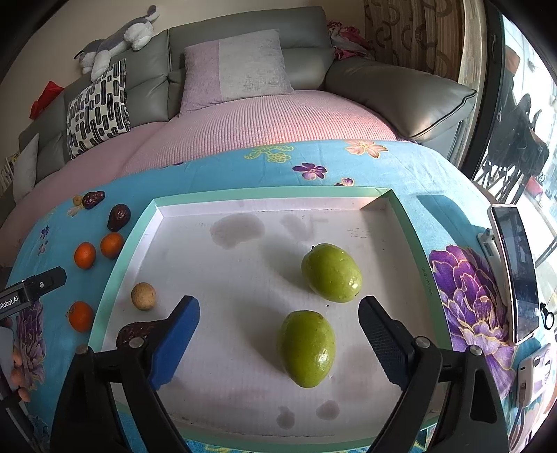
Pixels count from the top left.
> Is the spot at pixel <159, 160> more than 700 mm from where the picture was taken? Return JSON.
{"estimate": false}
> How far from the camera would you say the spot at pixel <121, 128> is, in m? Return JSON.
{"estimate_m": 0.616}
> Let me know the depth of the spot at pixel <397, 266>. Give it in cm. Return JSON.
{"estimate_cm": 18.1}
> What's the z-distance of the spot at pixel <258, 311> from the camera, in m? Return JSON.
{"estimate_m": 0.167}
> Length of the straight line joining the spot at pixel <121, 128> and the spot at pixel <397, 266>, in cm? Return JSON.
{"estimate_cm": 99.8}
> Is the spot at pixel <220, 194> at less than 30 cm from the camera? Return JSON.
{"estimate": true}
